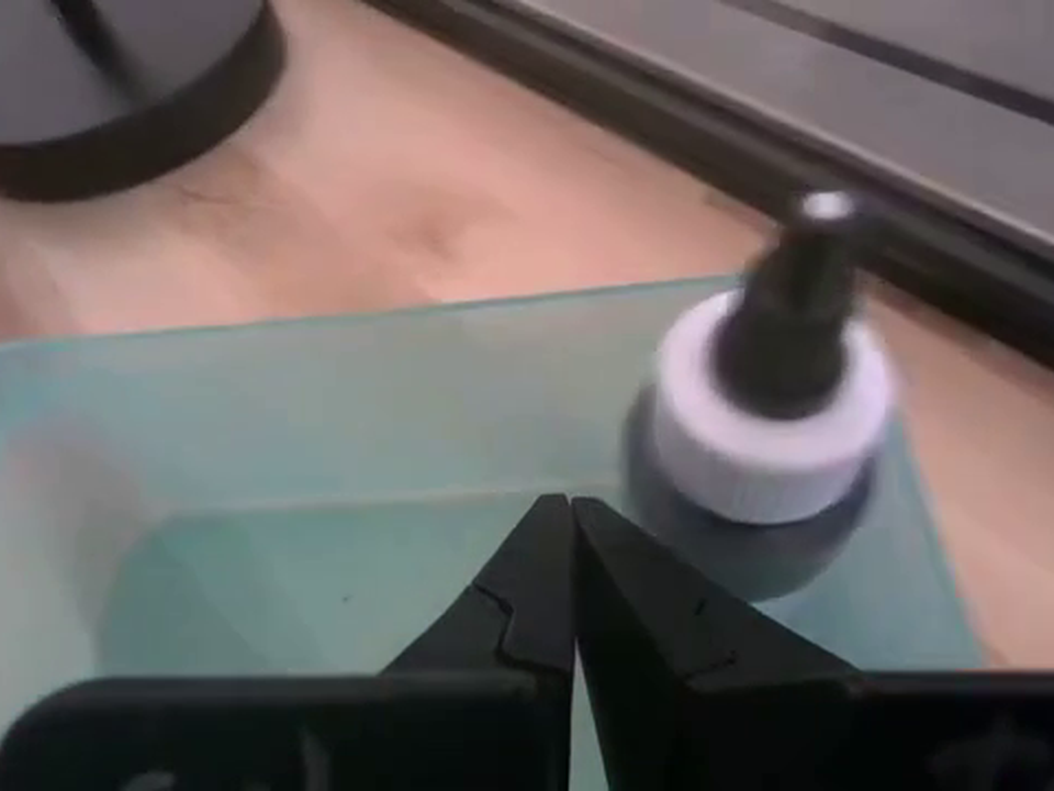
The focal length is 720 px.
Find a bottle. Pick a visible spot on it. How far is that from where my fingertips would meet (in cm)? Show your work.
Where the fingertips would meet: at (569, 522), depth ~ 10.9 cm
Bottle: at (765, 407), depth ~ 8.2 cm
Forward = object depth - fingertip depth = 8.2 - 10.9 = -2.7 cm
Right of the fingertips ~ 2.0 cm
Down from the fingertips ~ -1.8 cm
Straight-line distance = sqrt(forward**2 + right**2 + down**2) = sqrt((-2.7)**2 + 2.0**2 + (-1.8)**2) = 3.8 cm
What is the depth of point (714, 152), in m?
0.233
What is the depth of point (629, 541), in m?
0.087
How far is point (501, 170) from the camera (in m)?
0.258
